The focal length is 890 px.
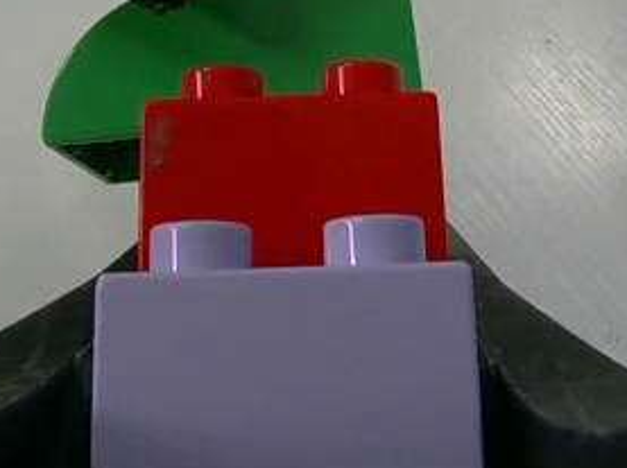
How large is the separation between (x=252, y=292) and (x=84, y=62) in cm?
4.7

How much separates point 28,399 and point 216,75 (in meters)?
0.043

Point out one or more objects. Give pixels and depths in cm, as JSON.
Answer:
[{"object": "purple brick", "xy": [286, 383], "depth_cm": 8.3}, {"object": "square red brick", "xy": [288, 172], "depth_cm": 9.7}]

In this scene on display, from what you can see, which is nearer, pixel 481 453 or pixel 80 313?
pixel 481 453

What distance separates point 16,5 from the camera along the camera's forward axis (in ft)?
1.618

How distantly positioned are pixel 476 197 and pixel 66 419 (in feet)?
0.831

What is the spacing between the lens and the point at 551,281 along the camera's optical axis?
295 mm

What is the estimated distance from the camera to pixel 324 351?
83 mm

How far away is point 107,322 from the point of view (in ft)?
0.276

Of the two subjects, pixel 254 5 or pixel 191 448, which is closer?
pixel 191 448

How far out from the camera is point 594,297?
28.6 cm

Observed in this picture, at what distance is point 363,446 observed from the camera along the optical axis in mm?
82

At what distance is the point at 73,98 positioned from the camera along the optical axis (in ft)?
0.375

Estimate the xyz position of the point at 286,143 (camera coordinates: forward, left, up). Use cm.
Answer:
(9.8, 0.3, 1.0)

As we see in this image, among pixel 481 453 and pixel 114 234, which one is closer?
pixel 481 453

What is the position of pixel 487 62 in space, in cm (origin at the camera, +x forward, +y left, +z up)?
(32.7, -6.5, 6.4)

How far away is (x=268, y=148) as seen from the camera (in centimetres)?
9.8

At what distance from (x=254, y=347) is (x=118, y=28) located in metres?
0.052
